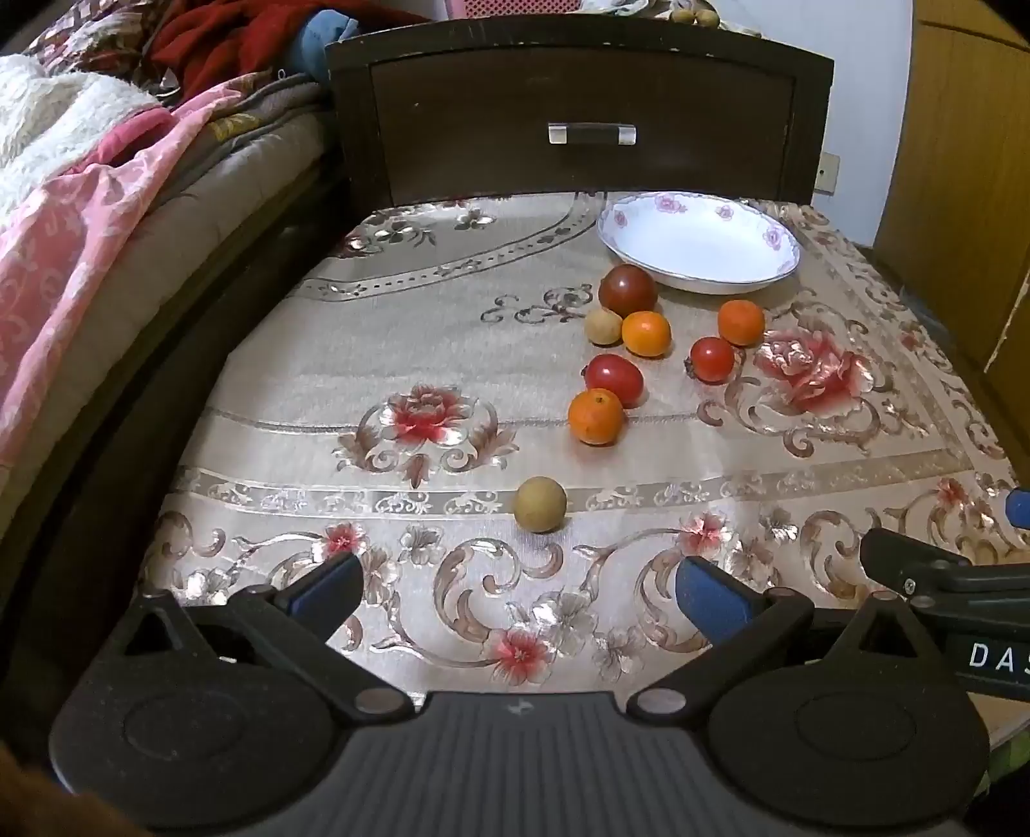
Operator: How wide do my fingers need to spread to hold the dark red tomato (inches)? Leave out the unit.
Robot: 1.6
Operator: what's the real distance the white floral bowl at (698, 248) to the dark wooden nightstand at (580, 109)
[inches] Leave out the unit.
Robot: 7.5
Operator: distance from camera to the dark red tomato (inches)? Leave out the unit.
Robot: 12.1
